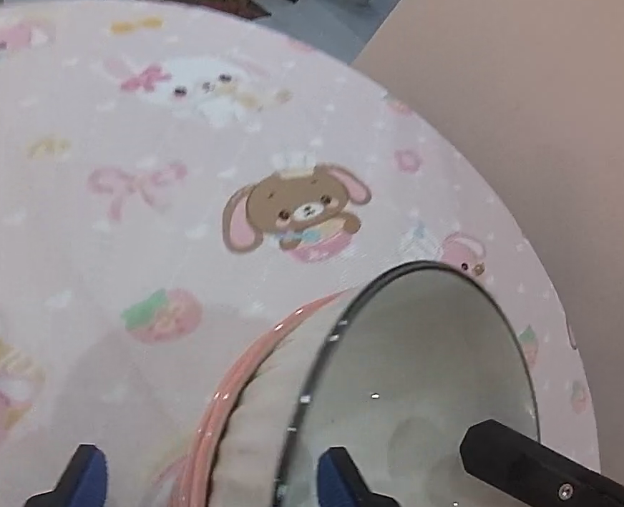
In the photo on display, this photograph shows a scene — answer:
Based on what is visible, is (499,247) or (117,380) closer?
(117,380)

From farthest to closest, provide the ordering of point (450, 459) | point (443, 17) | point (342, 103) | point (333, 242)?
point (443, 17) > point (342, 103) > point (333, 242) > point (450, 459)

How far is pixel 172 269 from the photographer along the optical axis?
0.565 feet

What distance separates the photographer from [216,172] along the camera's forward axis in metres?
0.21

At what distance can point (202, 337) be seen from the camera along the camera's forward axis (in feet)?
0.54

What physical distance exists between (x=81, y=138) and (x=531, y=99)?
40.2 centimetres

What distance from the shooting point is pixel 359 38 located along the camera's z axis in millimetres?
1892

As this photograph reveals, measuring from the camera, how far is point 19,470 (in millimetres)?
109

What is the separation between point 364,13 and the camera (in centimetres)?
209.5

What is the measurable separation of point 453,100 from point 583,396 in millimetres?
314

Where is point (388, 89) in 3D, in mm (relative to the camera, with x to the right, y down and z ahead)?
(96, -192, 487)

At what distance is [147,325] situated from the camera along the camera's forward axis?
0.514 feet

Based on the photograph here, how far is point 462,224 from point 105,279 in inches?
8.99

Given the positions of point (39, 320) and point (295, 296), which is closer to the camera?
point (39, 320)

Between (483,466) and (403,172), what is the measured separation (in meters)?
0.20

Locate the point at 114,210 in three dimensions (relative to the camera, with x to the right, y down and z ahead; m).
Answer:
(-0.082, -0.020, 0.172)

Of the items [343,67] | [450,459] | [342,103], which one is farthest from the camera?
[343,67]

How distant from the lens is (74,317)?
0.14 metres

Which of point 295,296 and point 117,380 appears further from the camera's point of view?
point 295,296

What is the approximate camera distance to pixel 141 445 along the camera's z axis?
0.444 ft

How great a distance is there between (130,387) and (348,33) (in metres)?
2.05

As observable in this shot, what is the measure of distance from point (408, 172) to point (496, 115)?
215 millimetres

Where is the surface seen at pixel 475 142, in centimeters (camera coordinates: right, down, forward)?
(18.3, -12.6, 45.3)
